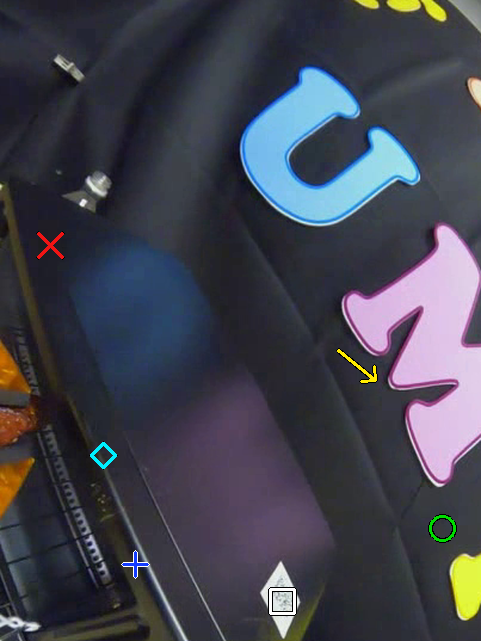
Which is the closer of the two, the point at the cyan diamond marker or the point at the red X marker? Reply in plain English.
Between the point at the cyan diamond marker and the point at the red X marker, the lens is nearest to the point at the cyan diamond marker.
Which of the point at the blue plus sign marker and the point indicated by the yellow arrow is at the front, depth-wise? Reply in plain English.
When the point at the blue plus sign marker and the point indicated by the yellow arrow are compared by distance to the camera, the closer is the point at the blue plus sign marker.
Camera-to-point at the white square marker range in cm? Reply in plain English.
The range from the camera to the point at the white square marker is 17.2 cm.
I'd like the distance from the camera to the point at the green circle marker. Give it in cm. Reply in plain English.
The depth at the point at the green circle marker is 51.4 cm.
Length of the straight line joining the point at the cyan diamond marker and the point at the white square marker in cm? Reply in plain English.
The actual distance between the point at the cyan diamond marker and the point at the white square marker is close to 14.1 cm.
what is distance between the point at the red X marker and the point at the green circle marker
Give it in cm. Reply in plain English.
The distance of the point at the red X marker from the point at the green circle marker is about 71.8 cm.
